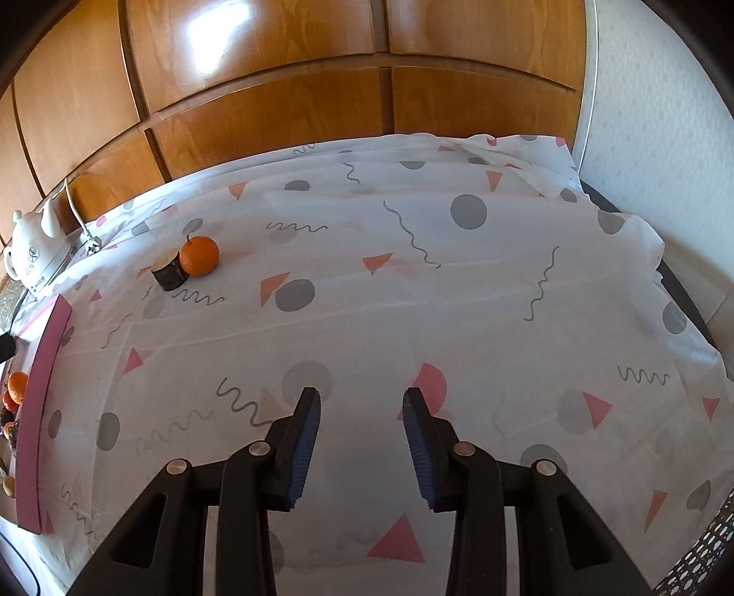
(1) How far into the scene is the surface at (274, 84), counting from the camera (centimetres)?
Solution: About 28.9 centimetres.
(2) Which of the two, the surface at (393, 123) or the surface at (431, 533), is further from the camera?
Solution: The surface at (393, 123).
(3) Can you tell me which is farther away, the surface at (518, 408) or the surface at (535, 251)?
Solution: The surface at (535, 251).
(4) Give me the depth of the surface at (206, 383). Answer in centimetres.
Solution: About 16.4 centimetres.
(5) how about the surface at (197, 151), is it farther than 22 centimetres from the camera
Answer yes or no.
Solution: Yes.
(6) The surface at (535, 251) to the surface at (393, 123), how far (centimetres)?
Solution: About 31.1 centimetres.
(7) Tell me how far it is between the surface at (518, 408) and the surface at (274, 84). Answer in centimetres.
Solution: About 47.2 centimetres.
